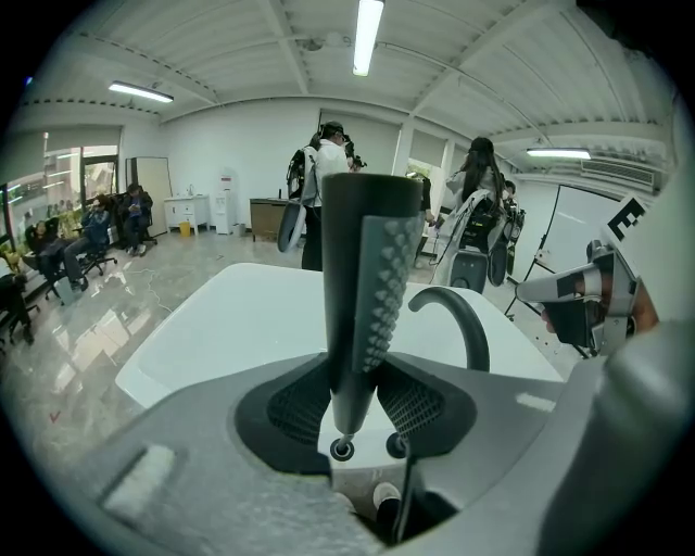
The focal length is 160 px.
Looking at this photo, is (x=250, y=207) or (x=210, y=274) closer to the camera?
(x=210, y=274)

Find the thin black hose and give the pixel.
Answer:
(403, 500)

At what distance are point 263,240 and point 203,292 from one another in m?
2.479

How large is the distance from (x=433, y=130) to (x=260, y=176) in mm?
3430

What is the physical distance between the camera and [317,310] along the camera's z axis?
59.4 centimetres

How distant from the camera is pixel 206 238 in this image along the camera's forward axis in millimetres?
2412

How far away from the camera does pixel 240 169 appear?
2426mm

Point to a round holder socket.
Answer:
(346, 450)

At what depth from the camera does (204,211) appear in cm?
258.5

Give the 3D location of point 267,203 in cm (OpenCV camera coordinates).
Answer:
(-131.0, -113.4, 232.0)

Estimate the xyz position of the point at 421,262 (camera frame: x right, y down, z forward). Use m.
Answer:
(1.382, -0.250, 3.028)

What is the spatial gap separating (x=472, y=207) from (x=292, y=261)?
2026 millimetres

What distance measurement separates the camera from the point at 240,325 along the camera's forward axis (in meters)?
0.448

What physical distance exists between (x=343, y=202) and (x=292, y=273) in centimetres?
77.9

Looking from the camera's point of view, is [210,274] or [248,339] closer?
[248,339]

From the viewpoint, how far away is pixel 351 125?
2379mm

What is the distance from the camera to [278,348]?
41.4cm

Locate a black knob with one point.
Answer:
(396, 445)

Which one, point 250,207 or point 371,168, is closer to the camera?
point 250,207

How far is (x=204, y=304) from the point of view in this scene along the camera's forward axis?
1.567ft
